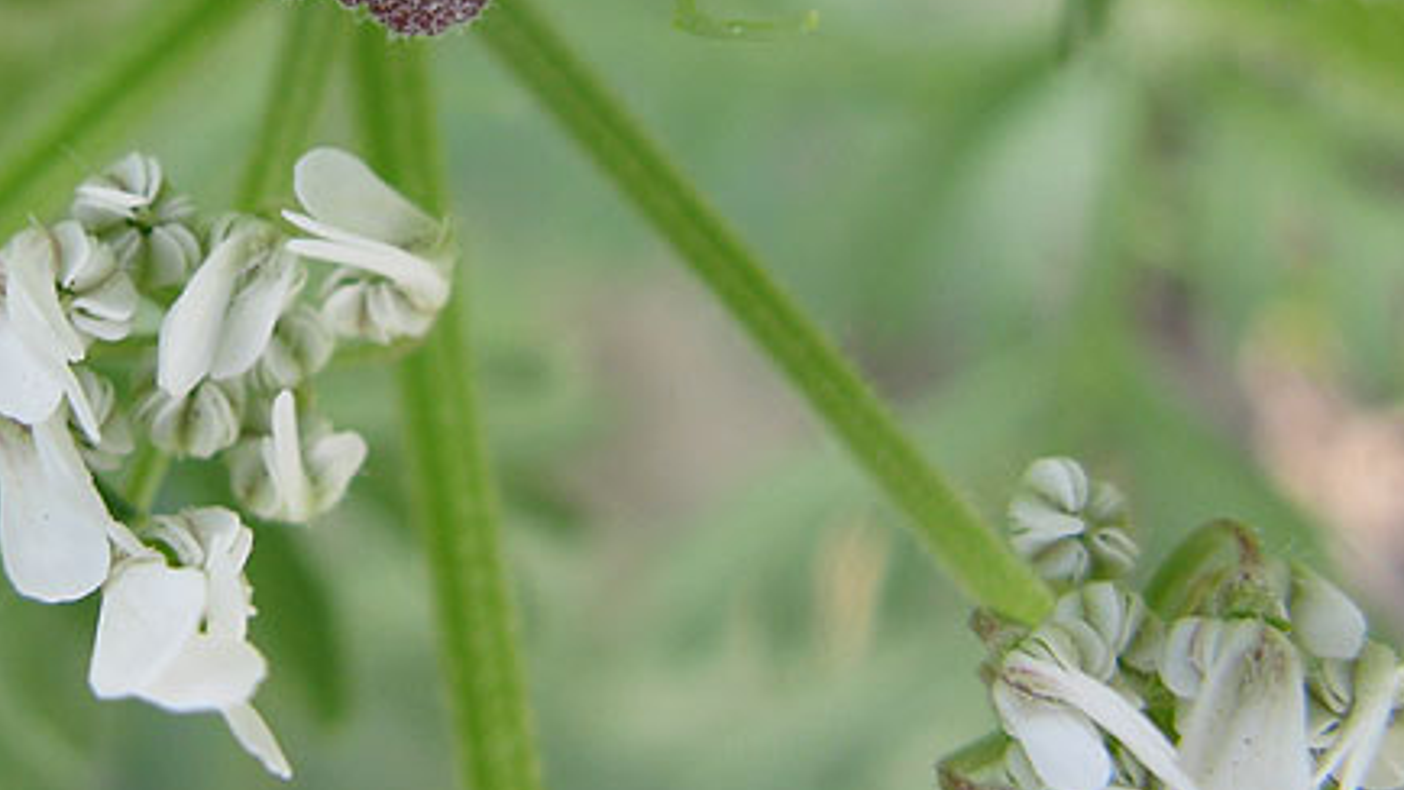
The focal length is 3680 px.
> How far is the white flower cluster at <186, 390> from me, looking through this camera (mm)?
Maybe 58 millimetres.
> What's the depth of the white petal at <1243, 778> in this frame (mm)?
It's about 57 millimetres away.
